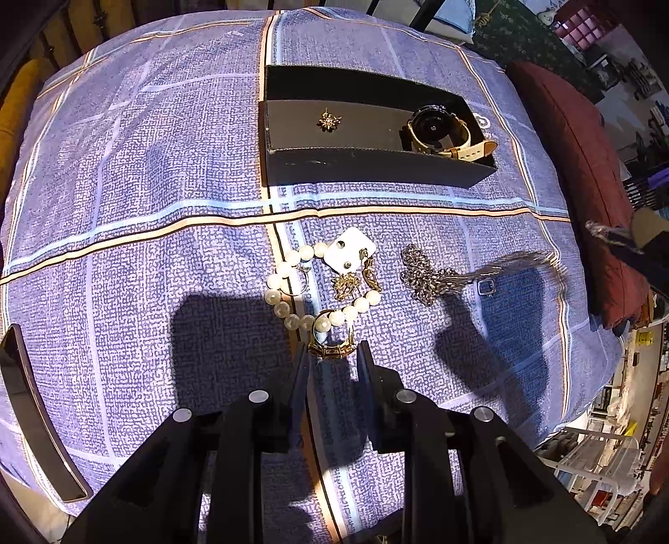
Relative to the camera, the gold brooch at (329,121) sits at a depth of 20 centimeters.
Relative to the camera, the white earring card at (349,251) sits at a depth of 17 centimeters.
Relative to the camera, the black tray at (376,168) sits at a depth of 18 centimeters.
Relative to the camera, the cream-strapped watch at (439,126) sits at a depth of 20 centimeters.
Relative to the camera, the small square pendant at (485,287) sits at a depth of 21 centimeters.
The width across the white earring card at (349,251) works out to 3 centimeters.
